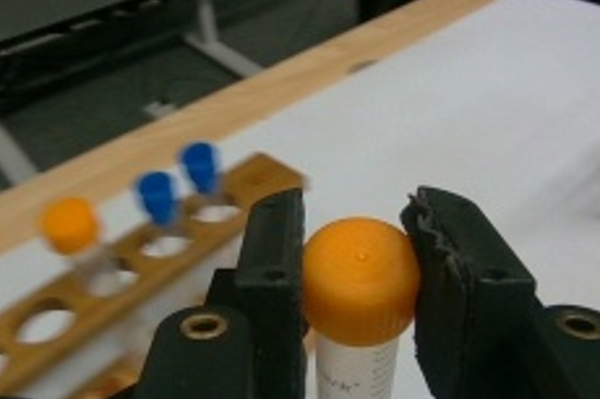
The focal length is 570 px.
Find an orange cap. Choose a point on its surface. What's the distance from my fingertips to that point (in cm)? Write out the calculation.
Where the fingertips would meet: at (357, 252), depth ≈ 11.2 cm
Orange cap: at (361, 282), depth ≈ 8.8 cm
Ahead = object depth − fingertip depth = 8.8 − 11.2 = -2.4 cm
Right of the fingertips ≈ -0.2 cm
Down from the fingertips ≈ 0.3 cm
Distance = √(ahead² + right² + down²) = √((-2.4)² + (-0.2)² + 0.3²) = 2.4 cm
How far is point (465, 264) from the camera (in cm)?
7.7
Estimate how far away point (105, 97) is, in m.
1.715
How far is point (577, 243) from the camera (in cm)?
36.0
